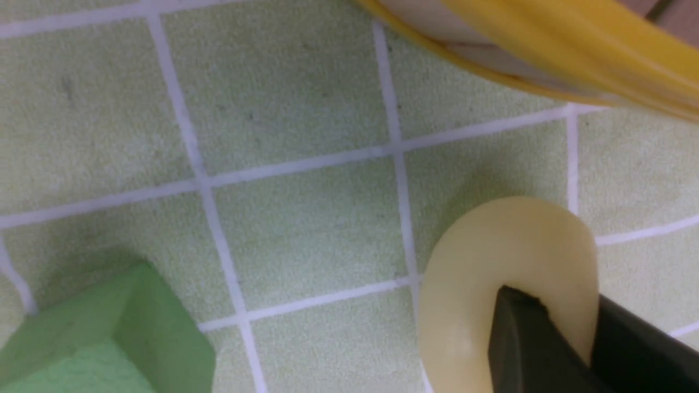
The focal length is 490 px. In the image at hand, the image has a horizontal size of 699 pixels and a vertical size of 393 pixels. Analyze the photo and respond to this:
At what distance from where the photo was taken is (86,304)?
0.11m

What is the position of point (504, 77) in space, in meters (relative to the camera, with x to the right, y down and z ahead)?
(0.034, -0.028, 0.111)

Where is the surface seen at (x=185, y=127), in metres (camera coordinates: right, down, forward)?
(-0.037, -0.017, 0.109)

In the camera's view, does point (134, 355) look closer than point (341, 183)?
Yes

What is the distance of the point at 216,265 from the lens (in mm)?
121

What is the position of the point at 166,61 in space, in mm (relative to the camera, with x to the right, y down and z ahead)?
(-39, -30, 105)

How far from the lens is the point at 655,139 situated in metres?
0.14

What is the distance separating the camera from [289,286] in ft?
0.42

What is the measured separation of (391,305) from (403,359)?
1.9 cm

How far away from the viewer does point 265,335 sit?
0.13m

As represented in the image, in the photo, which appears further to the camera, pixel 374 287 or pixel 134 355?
pixel 374 287

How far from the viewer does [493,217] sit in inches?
4.59

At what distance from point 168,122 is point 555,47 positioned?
0.262 feet

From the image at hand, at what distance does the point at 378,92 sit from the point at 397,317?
0.06 m

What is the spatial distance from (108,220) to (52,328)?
0.082 feet

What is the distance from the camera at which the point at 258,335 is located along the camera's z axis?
0.424ft

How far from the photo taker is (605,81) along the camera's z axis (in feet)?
0.22

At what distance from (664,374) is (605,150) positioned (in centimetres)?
7.2

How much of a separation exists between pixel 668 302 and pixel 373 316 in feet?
0.32

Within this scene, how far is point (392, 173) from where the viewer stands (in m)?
0.12
